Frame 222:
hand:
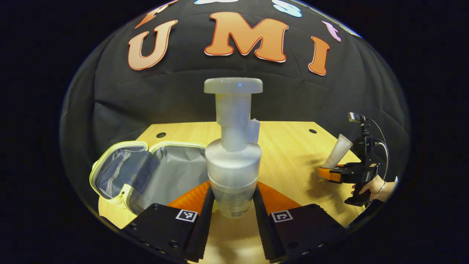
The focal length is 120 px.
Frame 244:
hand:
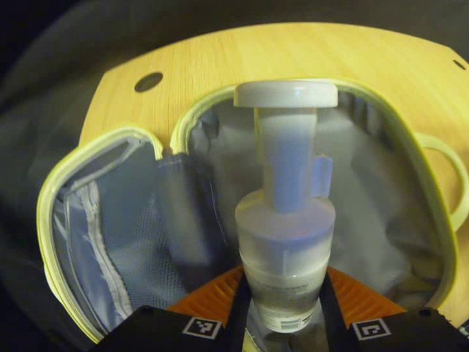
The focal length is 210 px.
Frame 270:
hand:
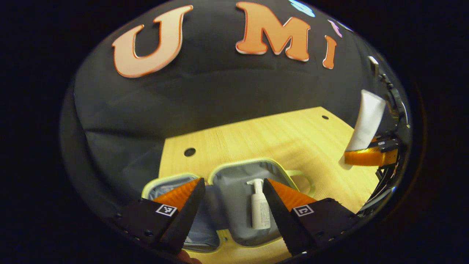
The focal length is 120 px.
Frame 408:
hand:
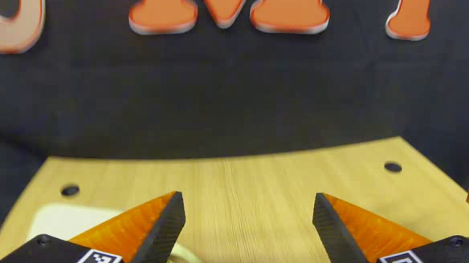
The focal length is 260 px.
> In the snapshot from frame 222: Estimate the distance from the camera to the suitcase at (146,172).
0.257 m
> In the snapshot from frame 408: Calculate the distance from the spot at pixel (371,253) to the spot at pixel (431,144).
0.746 m
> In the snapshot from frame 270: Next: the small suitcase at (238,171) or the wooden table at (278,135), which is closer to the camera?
the small suitcase
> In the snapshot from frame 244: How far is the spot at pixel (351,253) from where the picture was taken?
0.164 m
